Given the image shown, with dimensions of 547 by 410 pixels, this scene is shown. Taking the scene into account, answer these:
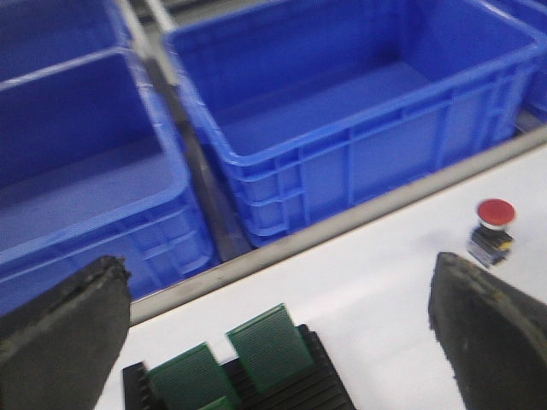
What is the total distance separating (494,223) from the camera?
0.45 m

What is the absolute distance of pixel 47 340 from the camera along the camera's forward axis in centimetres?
7.1

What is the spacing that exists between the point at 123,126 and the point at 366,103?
40.7 centimetres

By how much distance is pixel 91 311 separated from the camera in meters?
0.08

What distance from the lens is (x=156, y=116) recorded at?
0.50m

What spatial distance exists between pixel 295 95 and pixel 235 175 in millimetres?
340

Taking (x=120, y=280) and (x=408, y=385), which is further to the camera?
(x=408, y=385)

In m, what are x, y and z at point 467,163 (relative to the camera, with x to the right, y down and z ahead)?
(0.269, -0.031, 0.589)

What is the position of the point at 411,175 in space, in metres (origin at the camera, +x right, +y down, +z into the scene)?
(0.189, -0.014, 0.578)

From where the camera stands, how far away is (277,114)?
722mm

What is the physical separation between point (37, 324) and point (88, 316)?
1.3 cm

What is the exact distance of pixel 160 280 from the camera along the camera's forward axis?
0.50 metres

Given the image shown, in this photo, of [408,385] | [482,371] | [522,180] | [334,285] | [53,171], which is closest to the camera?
[482,371]

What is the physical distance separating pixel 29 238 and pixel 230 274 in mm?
308

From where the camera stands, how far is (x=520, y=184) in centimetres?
58.1

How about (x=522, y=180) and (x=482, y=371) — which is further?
(x=522, y=180)

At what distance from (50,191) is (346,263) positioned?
18.46 inches

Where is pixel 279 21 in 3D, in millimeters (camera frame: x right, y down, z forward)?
(9, -265, 679)

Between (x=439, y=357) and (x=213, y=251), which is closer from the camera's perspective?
(x=439, y=357)

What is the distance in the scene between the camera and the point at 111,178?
26.26 inches

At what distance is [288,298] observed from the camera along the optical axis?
509 millimetres

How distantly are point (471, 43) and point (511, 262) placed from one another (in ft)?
1.06

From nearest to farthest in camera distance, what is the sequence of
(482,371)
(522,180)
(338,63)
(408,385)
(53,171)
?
(482,371) → (408,385) → (522,180) → (53,171) → (338,63)
